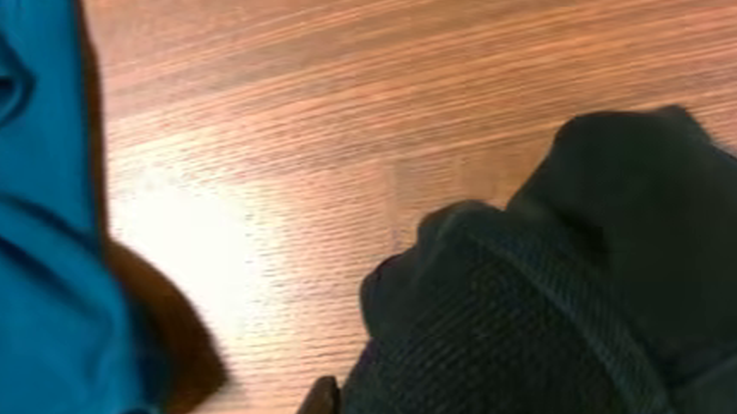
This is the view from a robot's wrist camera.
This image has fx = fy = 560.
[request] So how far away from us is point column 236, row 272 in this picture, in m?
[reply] 0.227 m
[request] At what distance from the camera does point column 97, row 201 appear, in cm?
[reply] 24.3 cm
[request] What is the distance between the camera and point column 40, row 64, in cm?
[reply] 24.6 cm
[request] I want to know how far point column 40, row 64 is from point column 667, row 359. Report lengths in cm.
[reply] 26.4 cm
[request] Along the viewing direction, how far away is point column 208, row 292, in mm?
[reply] 229 mm
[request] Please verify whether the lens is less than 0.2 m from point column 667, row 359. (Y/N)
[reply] Y
